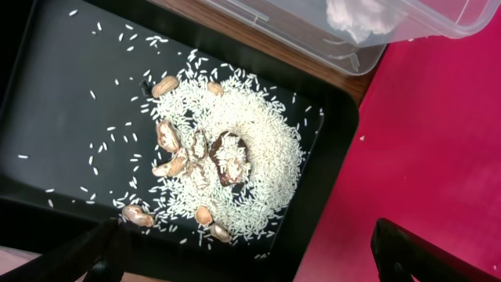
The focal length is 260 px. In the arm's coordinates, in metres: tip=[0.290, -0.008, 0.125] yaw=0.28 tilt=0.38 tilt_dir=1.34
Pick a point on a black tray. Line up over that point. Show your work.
Black tray: pixel (63, 94)
Where the gripper would land: (223, 168)
Error right in the image ≈ -0.120 m
Error up in the image ≈ 0.056 m
Image right, in the arm's axes = (cos(yaw), sin(yaw)) = (cos(0.28), sin(0.28)) = (0.961, 0.276)
Image up, in the arm's axes = (-sin(yaw), cos(yaw)) = (-0.276, 0.961)
Move = error right × image right + error up × image up = -0.120 × (0.961, 0.276) + 0.056 × (-0.276, 0.961) = (-0.131, 0.021) m
Target = tip + move = (0.290, -0.008) + (-0.131, 0.021) = (0.159, 0.013) m
Length of the move = √((-0.131)² + 0.021²) = 0.133 m
Lined up before moving (within 0.02 m)? 0.133 ≥ 0.02, so no
